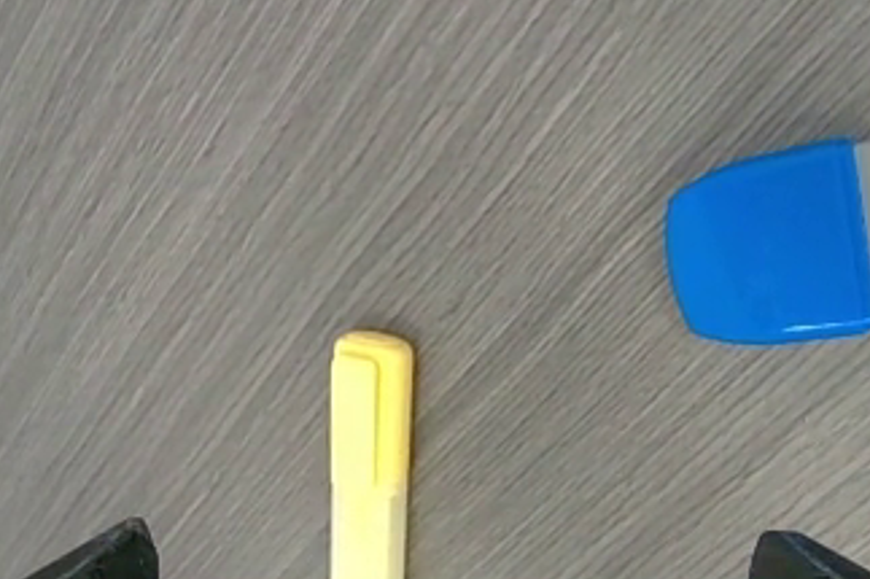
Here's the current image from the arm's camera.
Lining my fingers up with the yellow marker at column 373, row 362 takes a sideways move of 2.7 cm left.
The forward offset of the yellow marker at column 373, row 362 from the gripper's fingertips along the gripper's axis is 11.7 cm.
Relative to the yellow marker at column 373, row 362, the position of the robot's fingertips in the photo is lower.
